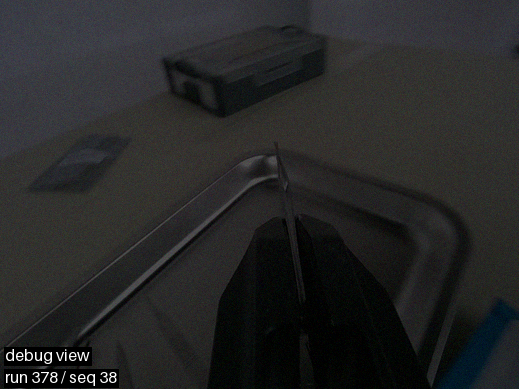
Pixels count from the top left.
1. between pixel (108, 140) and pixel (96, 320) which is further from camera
Pixel (108, 140) lies farther out.
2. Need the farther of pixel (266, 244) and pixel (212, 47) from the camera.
The more distant is pixel (212, 47).
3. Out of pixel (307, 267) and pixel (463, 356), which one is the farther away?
Probably pixel (463, 356).
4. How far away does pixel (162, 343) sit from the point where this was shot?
Roughly 19.2 centimeters from the viewpoint.
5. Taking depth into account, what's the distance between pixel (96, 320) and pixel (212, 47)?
Roughly 44.4 centimeters.
